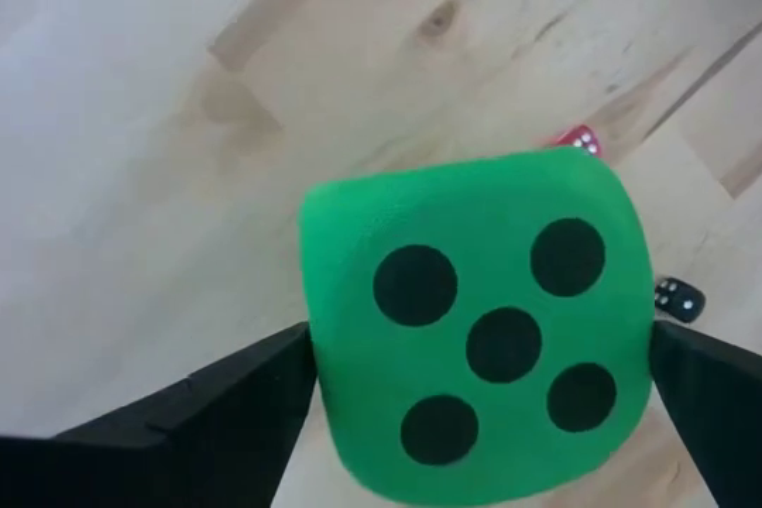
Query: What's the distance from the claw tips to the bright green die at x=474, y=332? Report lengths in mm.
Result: The bright green die at x=474, y=332 is 15 mm away.
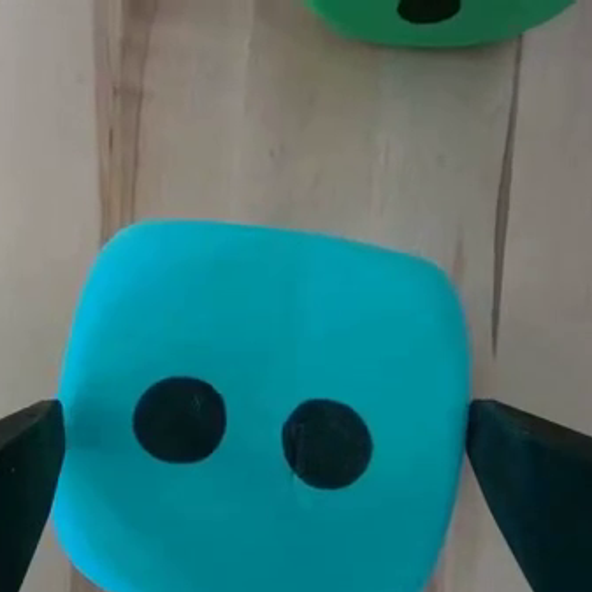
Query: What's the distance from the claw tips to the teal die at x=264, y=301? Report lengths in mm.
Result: The teal die at x=264, y=301 is 23 mm away.
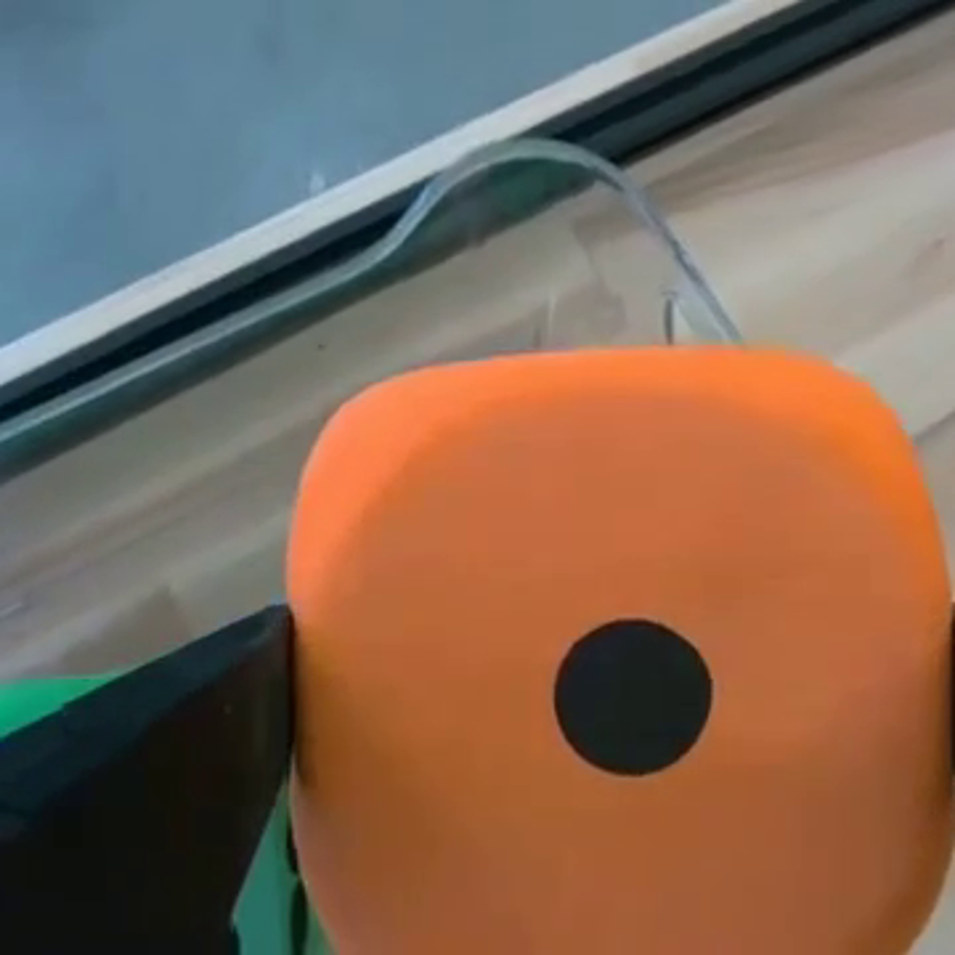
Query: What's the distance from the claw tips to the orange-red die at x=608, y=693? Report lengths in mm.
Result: The orange-red die at x=608, y=693 is 16 mm away.
